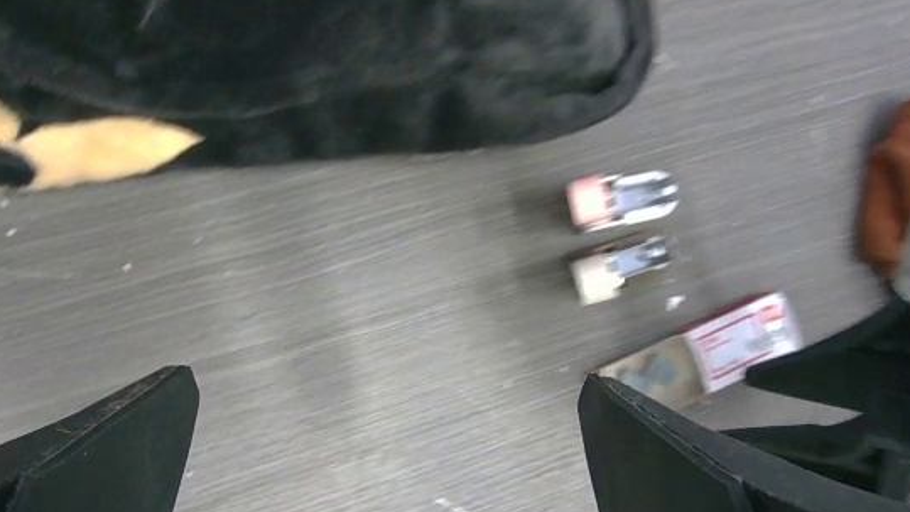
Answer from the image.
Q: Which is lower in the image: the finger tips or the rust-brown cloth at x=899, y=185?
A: the finger tips
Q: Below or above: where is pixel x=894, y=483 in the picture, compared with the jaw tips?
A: below
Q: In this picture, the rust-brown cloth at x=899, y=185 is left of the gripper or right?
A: right
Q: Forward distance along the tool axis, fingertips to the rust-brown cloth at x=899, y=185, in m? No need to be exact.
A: 0.24
